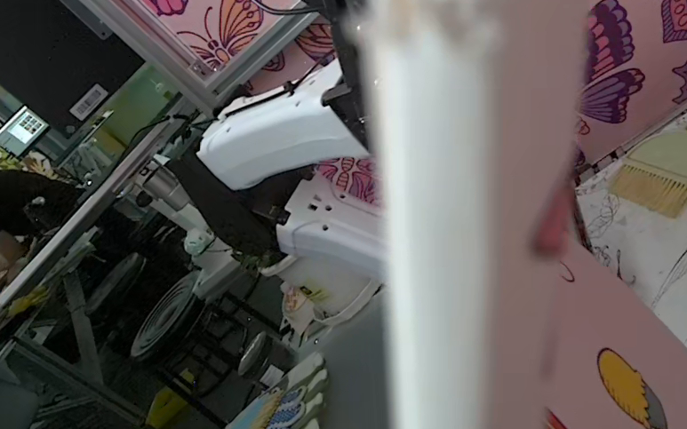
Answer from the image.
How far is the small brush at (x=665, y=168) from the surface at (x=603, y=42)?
~17.3 cm
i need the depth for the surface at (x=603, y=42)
~70.9 cm
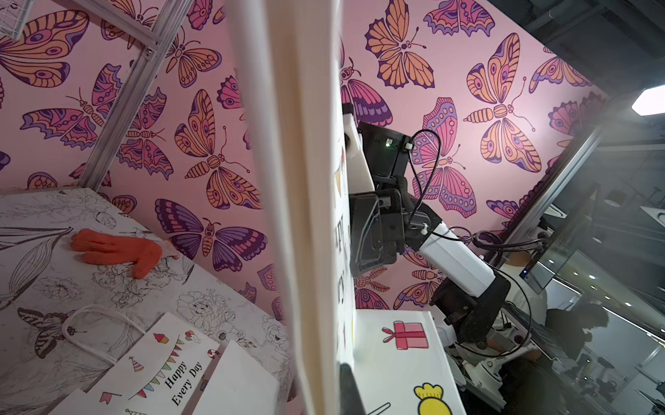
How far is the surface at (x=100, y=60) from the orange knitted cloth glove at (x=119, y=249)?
~38.9 cm
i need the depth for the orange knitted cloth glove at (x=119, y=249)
~62.0 cm
